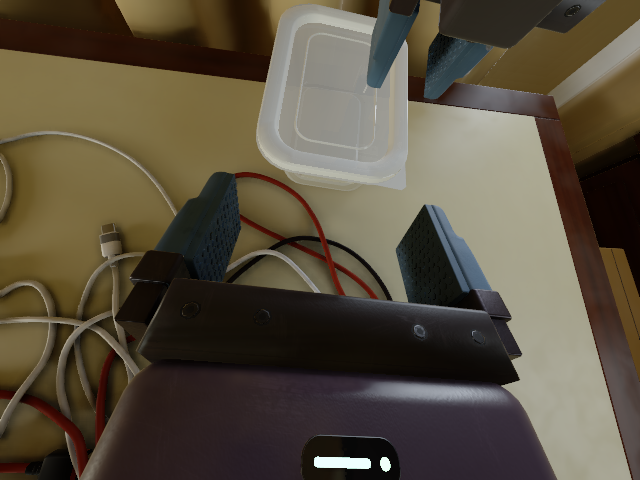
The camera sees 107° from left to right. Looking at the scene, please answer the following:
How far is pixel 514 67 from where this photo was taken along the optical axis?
1.551 feet

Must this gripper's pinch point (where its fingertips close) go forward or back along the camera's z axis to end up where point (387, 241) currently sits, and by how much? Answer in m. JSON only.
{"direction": "forward", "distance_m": 0.060}

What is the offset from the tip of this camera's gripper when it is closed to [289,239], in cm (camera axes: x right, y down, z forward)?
(-2.6, 1.2, 4.2)

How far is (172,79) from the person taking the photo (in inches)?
8.01

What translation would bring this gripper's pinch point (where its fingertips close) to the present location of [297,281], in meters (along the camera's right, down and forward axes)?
(-0.020, 0.043, 0.042)

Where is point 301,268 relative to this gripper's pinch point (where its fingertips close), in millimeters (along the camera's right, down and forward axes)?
(-17, 34, 45)

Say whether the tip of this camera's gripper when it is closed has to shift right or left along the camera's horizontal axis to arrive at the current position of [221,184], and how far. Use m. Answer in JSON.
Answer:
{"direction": "left", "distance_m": 0.047}

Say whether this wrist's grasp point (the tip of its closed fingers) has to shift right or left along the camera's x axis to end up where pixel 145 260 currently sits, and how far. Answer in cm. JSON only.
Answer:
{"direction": "left", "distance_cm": 5.7}

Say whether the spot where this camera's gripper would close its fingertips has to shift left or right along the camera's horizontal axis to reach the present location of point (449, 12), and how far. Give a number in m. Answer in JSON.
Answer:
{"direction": "right", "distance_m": 0.042}

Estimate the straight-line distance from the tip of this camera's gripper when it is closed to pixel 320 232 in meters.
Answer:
0.046

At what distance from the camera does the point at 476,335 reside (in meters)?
0.068

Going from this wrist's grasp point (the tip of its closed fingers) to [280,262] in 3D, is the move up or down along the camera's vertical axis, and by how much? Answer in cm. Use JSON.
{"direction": "down", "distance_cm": 2.9}

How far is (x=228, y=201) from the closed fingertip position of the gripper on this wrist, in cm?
5.1

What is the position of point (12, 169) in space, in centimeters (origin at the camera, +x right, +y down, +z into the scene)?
(-21.8, -5.0, 16.7)

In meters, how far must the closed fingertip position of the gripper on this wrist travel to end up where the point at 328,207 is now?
0.062

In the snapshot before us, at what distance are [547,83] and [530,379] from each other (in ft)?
2.100

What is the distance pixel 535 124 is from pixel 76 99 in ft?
1.385

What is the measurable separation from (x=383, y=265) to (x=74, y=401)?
8.36 inches

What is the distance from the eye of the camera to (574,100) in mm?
317

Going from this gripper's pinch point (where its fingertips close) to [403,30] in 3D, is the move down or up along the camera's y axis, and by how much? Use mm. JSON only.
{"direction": "up", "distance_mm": 92}
